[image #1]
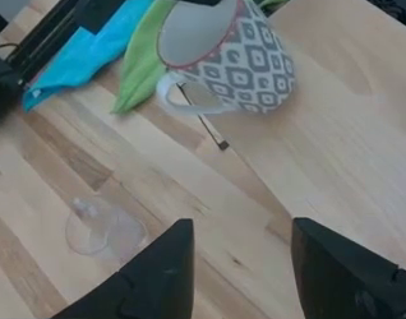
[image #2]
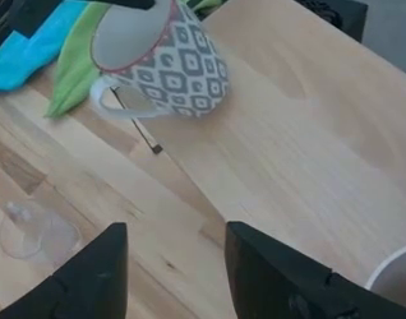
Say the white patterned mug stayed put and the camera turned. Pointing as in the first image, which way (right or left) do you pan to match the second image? right
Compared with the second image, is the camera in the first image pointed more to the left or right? left
